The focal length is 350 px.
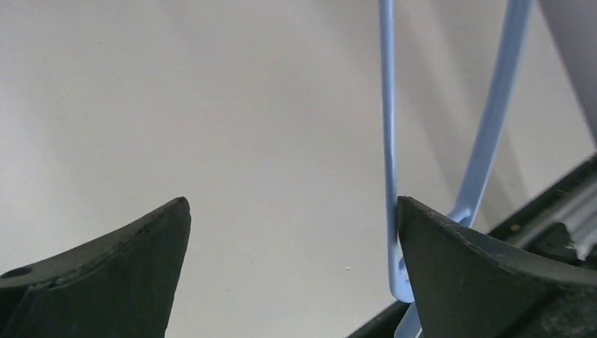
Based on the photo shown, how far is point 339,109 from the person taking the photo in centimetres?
43.6

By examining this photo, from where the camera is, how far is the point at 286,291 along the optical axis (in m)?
0.396

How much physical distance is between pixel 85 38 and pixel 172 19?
0.288 feet

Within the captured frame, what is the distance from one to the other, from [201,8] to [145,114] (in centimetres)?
13.5

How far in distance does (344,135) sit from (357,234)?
12.3 cm

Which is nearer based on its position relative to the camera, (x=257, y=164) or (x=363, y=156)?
(x=257, y=164)

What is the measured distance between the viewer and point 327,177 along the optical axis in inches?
16.67

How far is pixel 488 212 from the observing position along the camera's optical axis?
50.9cm

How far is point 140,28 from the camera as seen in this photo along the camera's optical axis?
362 mm

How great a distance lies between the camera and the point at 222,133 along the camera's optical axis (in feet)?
1.258

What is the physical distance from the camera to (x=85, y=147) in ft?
1.105

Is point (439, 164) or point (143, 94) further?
point (439, 164)

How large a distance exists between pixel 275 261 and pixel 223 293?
6.5 cm

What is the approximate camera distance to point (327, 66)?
0.434 metres

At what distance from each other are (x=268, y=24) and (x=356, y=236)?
27.7cm

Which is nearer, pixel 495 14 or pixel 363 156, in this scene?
pixel 363 156

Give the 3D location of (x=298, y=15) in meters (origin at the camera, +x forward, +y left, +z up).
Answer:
(0.425, 0.001, 0.189)

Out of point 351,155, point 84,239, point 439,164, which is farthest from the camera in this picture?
point 439,164

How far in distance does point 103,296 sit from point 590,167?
0.770 metres

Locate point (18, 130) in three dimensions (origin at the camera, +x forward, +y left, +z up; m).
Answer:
(0.319, 0.259, 0.035)

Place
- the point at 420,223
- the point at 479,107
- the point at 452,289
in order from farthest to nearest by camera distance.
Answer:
the point at 479,107, the point at 420,223, the point at 452,289

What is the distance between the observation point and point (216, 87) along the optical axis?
0.385m

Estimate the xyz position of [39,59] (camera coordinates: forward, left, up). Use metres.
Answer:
(0.328, 0.247, 0.105)
